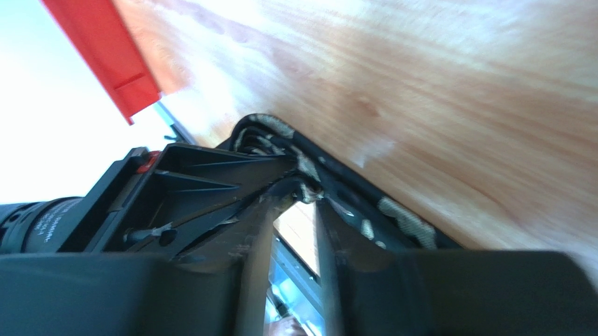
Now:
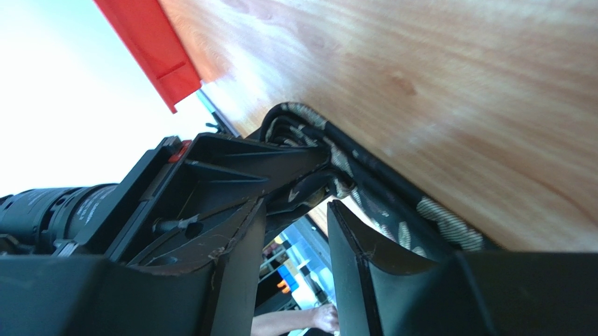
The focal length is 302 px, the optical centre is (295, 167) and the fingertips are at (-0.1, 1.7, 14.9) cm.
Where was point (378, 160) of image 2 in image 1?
[344, 165]
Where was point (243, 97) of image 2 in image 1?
[208, 111]
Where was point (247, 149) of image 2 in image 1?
[217, 158]
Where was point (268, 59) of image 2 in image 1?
[240, 77]
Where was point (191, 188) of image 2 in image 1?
[161, 198]
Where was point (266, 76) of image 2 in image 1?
[237, 93]
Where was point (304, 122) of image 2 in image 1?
[272, 132]
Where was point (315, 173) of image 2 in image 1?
[283, 179]
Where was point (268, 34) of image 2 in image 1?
[242, 55]
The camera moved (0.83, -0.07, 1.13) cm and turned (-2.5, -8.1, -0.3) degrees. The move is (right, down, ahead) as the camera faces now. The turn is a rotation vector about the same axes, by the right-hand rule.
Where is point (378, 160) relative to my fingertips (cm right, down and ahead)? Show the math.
In image 1: (344, 165)
Lens distortion: small
Corrected for the turn = (344, 165) rotated by (2.5, 8.1, 0.3) degrees = (389, 152)
Parallax in x = 389 - 378 = 11 px
Pixels from centre = 389 - 295 = 94 px
Depth = (focal length * move right - pixels from centre * move ahead) / parallax = (302 * 0.83 - 94 * 1.13) / 11 = (250.66 - 106.22) / 11 = 144.44 / 11 = 13.1 cm
Right of the camera = (x - centre x) * depth / focal length = (378 - 295) * 13.1 / 302 = 3.6 cm
Down from the camera = (y - centre y) * depth / focal length = (160 - 167) * 13.1 / 302 = -0.3 cm
From the fingertips = (right, down, depth) - fingertips = (3.6, -0.3, 13.1) - (-0.1, 1.7, 14.9) = (3.7, -2.0, -1.8) cm
Is that point where the fingertips would close? no
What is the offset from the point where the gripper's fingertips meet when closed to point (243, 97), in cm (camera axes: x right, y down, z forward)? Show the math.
In image 1: (208, 111)
Lens distortion: small
Corrected for the turn = (208, 111) rotated by (2.5, 8.1, 0.3) degrees = (252, 99)
Parallax in x = 252 - 243 = 9 px, too small to triangulate
Depth by eye ≈ 31.1 cm
Right of the camera = (x - centre x) * depth / focal length = (243 - 295) * 31.1 / 302 = -5.4 cm
Down from the camera = (y - centre y) * depth / focal length = (97 - 167) * 31.1 / 302 = -7.2 cm
From the fingertips = (right, down, depth) - fingertips = (-5.4, -7.2, 31.1) - (-0.1, 1.7, 14.9) = (-5.3, -8.9, 16.2) cm
Is that point where the fingertips would close? no
